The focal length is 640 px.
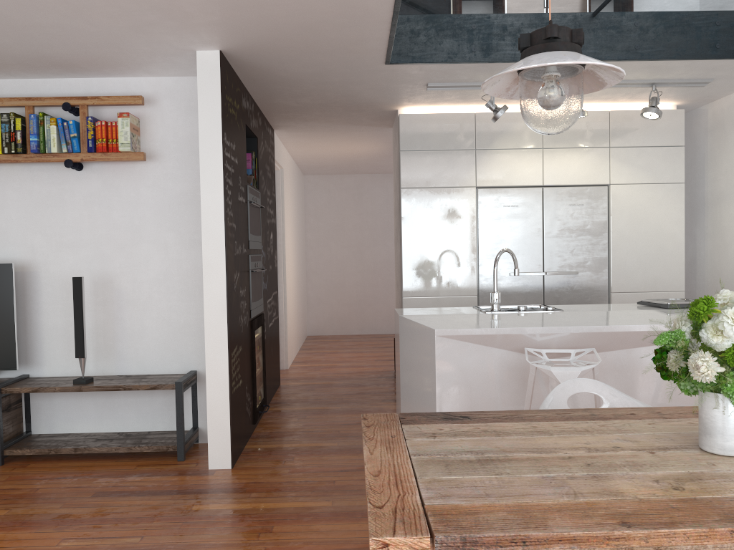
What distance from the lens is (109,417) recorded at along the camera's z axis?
4.37m

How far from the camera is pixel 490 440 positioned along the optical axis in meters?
1.88

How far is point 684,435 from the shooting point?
1.89 metres

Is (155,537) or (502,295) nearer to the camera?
(155,537)

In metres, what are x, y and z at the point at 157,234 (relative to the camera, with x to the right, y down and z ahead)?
(-1.43, -0.28, 4.32)

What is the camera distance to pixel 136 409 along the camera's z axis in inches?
172

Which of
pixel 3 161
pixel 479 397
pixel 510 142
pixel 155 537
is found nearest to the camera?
pixel 155 537

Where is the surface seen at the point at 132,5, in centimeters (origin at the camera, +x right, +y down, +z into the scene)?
(-113, -130, 306)

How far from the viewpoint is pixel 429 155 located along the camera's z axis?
531 centimetres

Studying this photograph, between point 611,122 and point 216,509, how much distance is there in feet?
14.1

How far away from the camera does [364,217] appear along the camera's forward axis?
390 inches

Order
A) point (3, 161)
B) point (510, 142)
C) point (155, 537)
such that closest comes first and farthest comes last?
point (155, 537) → point (3, 161) → point (510, 142)

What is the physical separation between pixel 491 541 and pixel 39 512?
9.34ft

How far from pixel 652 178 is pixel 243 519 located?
4.25m

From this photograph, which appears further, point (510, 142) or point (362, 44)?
point (510, 142)

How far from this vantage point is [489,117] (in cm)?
531

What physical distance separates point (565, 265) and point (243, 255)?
107 inches

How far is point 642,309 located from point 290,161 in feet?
16.4

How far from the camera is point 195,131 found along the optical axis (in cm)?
431

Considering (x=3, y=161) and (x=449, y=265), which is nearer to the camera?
(x=3, y=161)

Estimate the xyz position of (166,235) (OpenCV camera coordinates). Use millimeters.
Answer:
(-1364, -271, 4329)

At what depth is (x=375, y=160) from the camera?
8.39m

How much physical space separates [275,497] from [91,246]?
2.17m
